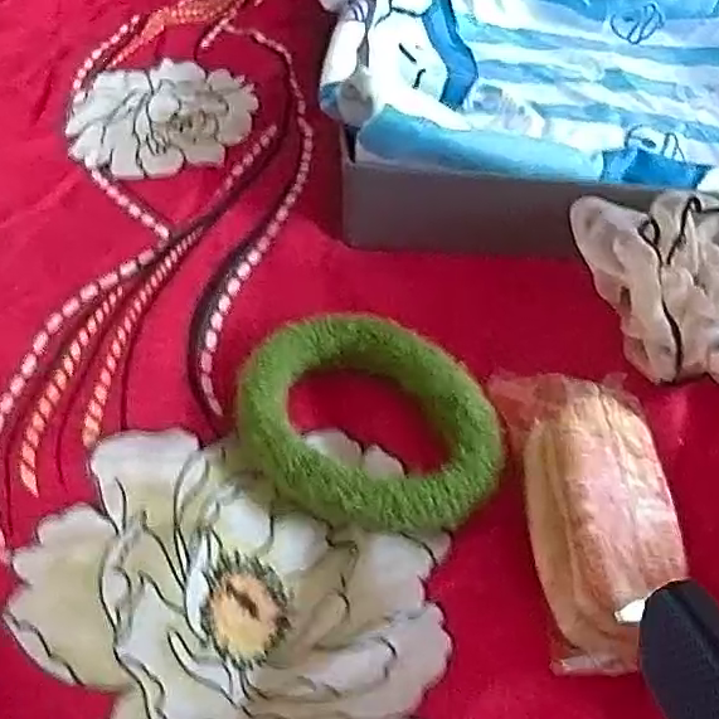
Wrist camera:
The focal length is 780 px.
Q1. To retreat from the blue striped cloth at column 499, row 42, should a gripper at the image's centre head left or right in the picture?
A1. left

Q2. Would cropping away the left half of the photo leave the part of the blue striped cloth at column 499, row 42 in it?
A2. yes

